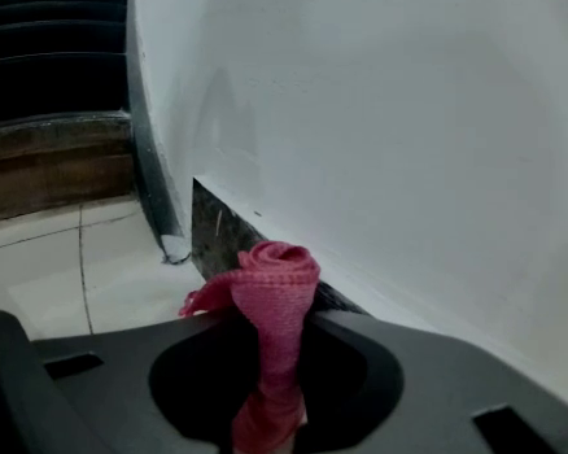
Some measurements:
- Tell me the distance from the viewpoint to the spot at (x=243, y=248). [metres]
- 0.153 m.
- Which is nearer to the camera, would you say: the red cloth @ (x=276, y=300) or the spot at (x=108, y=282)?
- The red cloth @ (x=276, y=300).
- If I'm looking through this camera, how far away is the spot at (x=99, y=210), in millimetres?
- 261 mm.
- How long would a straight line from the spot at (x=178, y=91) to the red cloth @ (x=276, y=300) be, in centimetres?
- 29.7 cm.
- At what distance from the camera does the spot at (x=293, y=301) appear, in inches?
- 3.3 in.
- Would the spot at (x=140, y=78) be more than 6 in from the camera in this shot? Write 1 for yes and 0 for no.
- 1
